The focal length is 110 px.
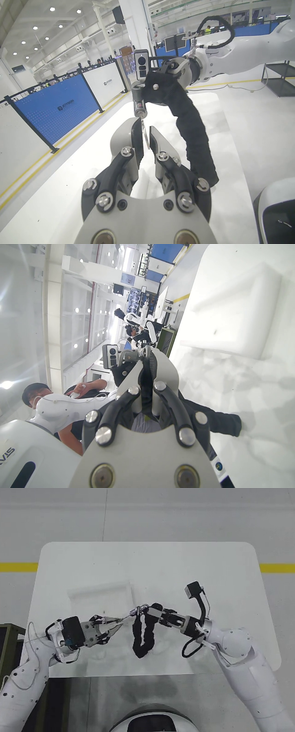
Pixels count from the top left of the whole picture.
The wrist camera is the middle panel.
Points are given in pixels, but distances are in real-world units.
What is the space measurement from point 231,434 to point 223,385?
10.4cm

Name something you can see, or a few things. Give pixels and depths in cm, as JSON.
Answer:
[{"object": "tray", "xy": [231, 312], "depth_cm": 26.0}]

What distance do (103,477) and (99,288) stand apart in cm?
674.3

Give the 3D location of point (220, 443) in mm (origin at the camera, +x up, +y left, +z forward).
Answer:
(-177, -161, 226)

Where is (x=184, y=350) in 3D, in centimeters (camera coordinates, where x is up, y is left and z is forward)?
(4.6, -16.2, 47.1)

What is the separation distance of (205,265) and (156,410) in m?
0.597

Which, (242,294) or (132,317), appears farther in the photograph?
(132,317)

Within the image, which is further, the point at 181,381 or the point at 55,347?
the point at 55,347

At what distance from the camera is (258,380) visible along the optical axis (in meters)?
0.183

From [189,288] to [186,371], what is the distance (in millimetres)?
2643

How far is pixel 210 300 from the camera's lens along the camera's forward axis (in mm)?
322

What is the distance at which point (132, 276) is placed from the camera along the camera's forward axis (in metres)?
4.370

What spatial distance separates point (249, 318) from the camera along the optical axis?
17.9cm

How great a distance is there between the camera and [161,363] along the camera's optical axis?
0.109 meters

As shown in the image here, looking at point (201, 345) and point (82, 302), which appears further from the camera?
point (82, 302)

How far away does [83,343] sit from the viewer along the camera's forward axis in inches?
205.23

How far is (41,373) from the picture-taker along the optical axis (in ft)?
11.484

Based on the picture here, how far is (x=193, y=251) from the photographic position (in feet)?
8.157
